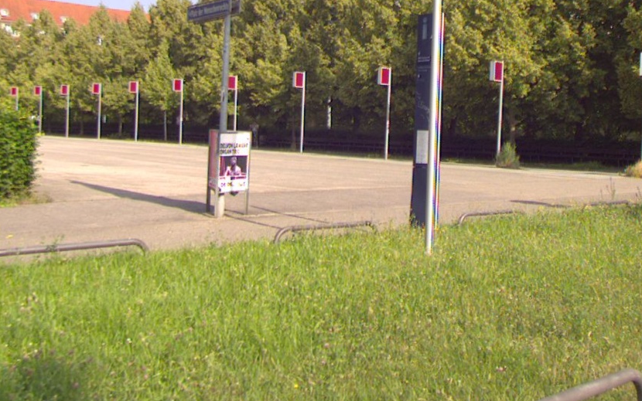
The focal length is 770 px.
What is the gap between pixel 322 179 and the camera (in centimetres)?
1857

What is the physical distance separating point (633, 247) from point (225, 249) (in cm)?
440

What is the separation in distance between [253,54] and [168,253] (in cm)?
4528

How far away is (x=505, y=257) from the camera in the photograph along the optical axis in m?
7.75

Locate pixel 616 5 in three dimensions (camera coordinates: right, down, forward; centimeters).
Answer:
(1224, -782, 3129)

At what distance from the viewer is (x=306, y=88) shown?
42.4 m

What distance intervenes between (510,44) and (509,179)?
10840mm

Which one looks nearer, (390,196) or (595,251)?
(595,251)

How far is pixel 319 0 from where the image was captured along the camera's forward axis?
1939 inches

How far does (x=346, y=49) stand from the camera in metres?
36.9

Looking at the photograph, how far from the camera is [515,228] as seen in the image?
9.27m

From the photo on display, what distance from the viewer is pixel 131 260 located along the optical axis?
7094 millimetres

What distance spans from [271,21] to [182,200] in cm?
4083

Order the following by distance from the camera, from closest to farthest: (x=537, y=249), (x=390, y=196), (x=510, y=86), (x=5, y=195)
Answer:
(x=537, y=249) → (x=5, y=195) → (x=390, y=196) → (x=510, y=86)

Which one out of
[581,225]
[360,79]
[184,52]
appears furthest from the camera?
[184,52]

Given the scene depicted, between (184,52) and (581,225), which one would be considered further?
(184,52)

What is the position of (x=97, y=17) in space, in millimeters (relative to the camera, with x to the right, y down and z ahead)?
(-22812, -17980, 77104)

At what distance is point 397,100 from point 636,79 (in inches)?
444

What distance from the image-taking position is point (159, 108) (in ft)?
190

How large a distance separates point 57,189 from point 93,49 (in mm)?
59309

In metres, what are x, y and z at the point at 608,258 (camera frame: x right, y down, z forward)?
(2.96, 0.56, 7.97)

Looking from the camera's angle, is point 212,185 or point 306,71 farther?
point 306,71

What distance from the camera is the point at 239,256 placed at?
741 centimetres
